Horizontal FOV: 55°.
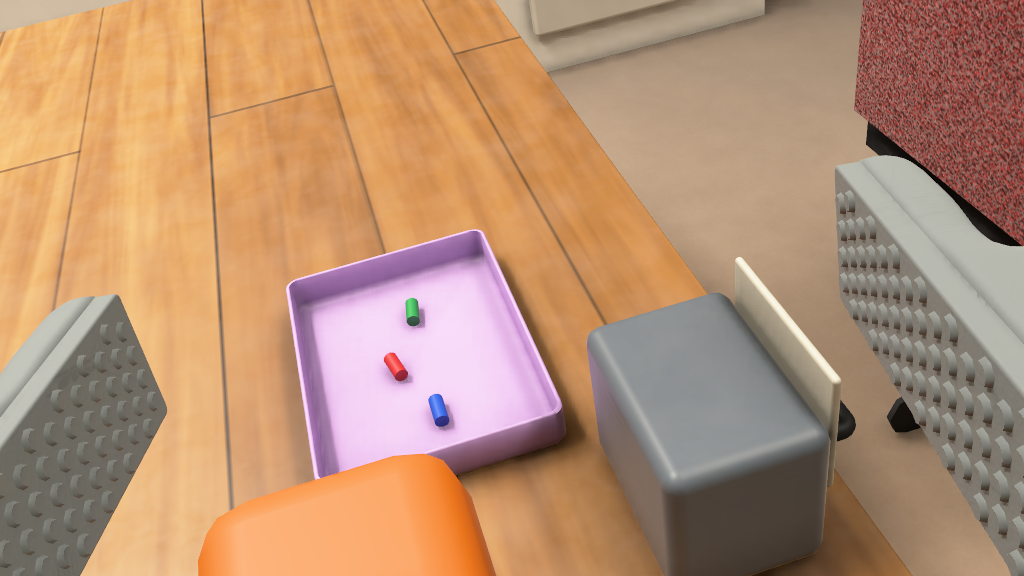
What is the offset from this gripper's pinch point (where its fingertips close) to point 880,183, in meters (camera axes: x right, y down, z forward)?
(0.053, -0.015, -0.018)

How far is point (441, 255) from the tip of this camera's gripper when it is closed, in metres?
0.642

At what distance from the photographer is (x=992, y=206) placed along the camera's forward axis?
1.122 metres

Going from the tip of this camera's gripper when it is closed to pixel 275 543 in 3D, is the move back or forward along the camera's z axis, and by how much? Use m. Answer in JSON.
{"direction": "forward", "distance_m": 0.050}

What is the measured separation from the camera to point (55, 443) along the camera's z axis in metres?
0.122

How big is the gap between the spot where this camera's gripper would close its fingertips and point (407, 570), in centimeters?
6.7

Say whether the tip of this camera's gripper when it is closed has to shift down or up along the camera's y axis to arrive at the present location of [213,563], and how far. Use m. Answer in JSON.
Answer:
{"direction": "down", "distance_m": 0.054}

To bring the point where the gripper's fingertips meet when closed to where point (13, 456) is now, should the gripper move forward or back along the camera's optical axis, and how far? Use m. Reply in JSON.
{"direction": "back", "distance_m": 0.032}

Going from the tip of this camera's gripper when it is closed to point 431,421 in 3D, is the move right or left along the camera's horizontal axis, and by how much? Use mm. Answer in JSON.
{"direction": "left", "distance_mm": 49}

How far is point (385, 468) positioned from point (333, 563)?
0.025m

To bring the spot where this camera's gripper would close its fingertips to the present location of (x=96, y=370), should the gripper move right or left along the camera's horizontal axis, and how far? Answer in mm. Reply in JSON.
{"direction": "left", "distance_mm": 53}

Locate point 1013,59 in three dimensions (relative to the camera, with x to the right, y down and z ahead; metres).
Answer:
(0.521, -0.237, 1.018)

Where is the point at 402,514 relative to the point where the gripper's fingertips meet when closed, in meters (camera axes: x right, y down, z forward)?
(-0.017, 0.044, 0.050)

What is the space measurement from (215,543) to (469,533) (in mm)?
52

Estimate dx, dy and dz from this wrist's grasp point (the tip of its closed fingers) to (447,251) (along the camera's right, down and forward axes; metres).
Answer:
(-0.047, -0.030, 0.639)

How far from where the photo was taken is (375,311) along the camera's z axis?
762 mm

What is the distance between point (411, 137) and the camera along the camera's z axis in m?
0.974

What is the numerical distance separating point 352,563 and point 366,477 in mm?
22

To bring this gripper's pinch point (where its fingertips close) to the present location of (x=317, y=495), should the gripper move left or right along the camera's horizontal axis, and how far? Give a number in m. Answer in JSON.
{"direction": "left", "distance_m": 0.036}

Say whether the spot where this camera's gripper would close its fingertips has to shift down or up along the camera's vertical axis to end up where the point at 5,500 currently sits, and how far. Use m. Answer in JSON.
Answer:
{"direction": "down", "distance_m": 0.023}
